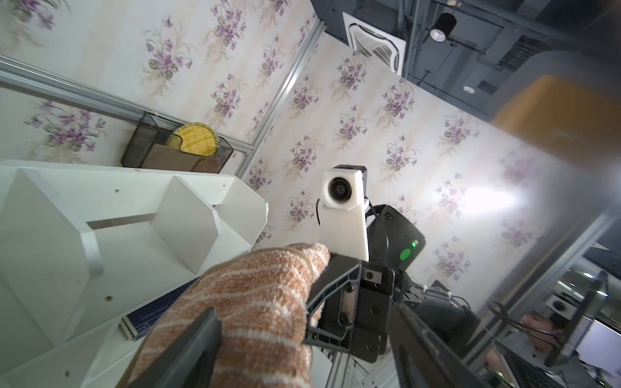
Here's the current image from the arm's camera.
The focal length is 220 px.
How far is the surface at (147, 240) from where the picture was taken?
381 mm.
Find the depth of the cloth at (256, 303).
101 mm.
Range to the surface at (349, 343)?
164 mm.
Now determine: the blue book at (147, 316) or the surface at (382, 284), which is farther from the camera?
The blue book at (147, 316).
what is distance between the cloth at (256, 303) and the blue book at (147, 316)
387 mm.
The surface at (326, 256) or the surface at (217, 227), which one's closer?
The surface at (326, 256).
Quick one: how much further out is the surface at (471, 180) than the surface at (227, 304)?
656 mm.
